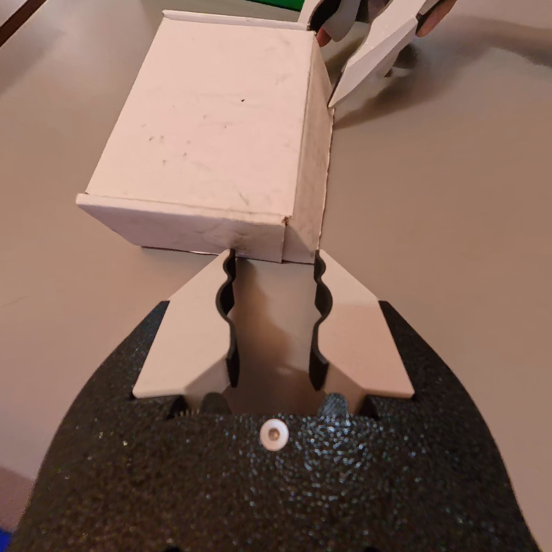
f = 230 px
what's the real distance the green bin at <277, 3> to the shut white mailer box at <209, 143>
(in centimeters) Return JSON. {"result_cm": 25.6}
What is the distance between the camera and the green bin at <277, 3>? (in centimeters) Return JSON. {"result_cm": 24.9}
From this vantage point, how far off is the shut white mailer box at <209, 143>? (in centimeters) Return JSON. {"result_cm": 12.7}
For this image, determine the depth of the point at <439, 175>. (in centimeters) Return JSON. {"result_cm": 18.4}
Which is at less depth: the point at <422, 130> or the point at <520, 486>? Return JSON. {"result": "point at <520, 486>"}
